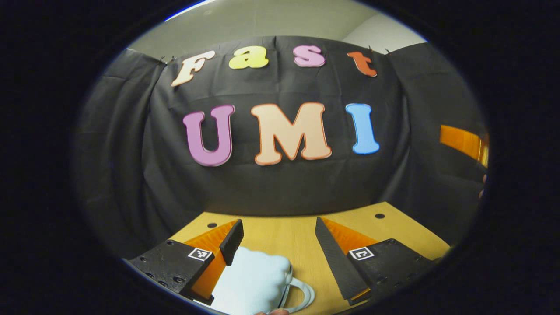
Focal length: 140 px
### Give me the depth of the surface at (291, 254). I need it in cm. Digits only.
38.0

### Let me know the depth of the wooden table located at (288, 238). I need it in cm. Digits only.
48.0

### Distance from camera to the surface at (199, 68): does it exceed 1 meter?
No.

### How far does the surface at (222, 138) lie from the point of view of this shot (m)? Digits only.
0.593

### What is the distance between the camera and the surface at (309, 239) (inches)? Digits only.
18.0

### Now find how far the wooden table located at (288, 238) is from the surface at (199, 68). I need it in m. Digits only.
1.113

